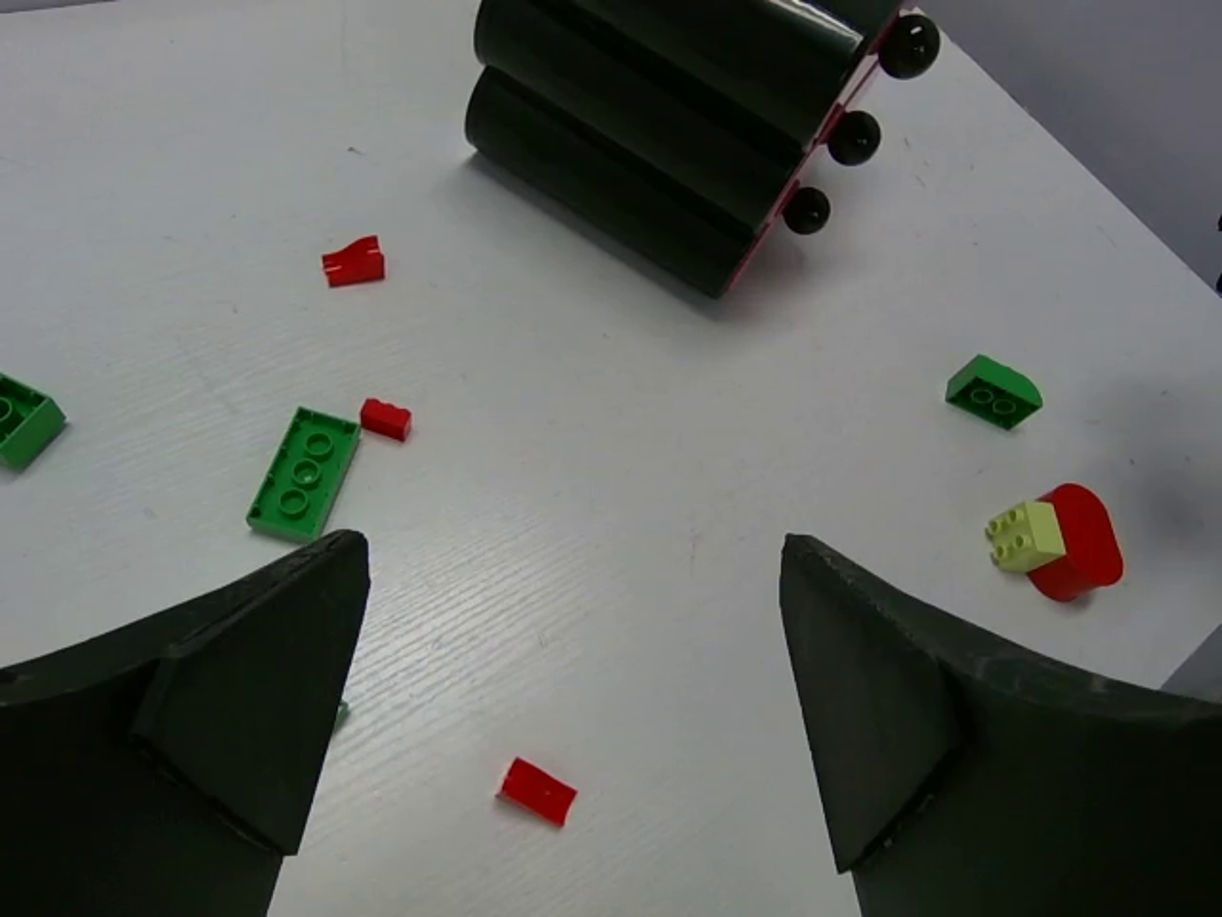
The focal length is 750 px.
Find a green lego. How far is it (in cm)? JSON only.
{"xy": [995, 392], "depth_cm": 47.6}
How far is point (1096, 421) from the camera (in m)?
0.519
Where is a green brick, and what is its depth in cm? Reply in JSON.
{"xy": [302, 482], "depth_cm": 35.5}
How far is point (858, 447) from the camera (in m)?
0.458
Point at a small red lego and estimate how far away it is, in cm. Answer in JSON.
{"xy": [537, 791], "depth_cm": 31.8}
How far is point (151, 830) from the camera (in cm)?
8.0
